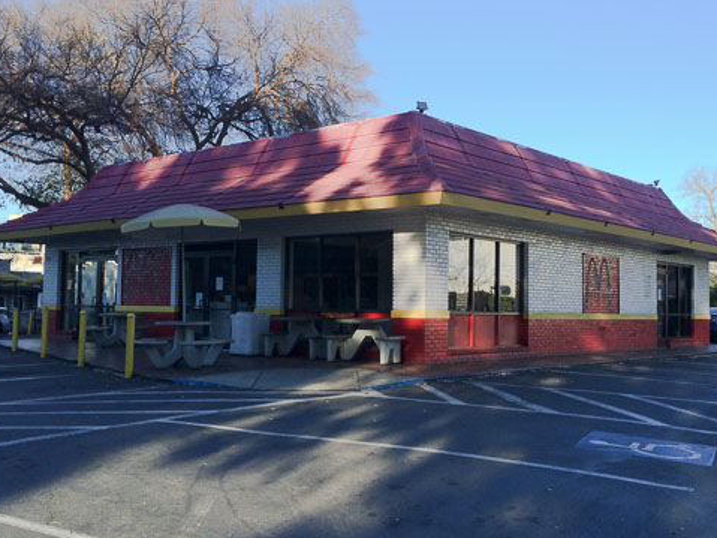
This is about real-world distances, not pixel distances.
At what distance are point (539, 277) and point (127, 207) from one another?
10433 mm

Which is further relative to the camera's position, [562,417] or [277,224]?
[277,224]

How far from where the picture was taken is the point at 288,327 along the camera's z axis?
17.1 metres

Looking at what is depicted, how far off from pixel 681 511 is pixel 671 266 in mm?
20437

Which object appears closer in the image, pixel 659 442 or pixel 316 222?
pixel 659 442

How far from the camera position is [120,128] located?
28.5 meters

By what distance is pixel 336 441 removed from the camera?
26.6ft

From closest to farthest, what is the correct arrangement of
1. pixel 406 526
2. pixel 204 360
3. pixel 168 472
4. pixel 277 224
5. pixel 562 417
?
pixel 406 526, pixel 168 472, pixel 562 417, pixel 204 360, pixel 277 224

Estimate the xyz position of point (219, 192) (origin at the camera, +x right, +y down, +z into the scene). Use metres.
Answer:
(-3.29, -1.81, 18.02)

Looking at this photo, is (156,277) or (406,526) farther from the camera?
(156,277)

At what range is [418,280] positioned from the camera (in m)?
15.2

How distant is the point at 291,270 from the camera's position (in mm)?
17669

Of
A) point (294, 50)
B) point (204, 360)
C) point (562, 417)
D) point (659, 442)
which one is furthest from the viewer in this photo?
point (294, 50)

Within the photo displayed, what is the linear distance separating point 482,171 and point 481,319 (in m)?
3.28

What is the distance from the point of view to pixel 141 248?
20756 millimetres

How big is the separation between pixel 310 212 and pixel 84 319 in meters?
4.99

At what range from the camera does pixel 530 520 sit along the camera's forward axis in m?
5.48

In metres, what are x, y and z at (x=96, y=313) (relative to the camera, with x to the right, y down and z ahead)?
(-7.36, 1.26, 21.45)

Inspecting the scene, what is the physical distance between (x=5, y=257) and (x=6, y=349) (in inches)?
2109

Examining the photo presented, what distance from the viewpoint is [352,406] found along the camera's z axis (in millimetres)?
10440

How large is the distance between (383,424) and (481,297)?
8329 mm

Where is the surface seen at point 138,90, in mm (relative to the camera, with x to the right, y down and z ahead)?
(-8682, -7031, 30047)

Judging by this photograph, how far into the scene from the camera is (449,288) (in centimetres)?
1602
